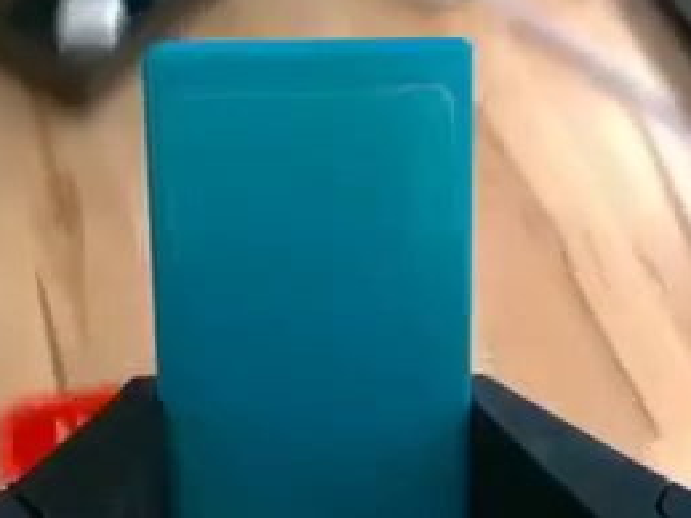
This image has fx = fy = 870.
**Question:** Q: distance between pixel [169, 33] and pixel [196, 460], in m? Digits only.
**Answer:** 0.355

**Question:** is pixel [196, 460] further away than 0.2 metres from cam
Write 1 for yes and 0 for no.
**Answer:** 0

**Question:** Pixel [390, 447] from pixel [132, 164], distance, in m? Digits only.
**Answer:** 0.309

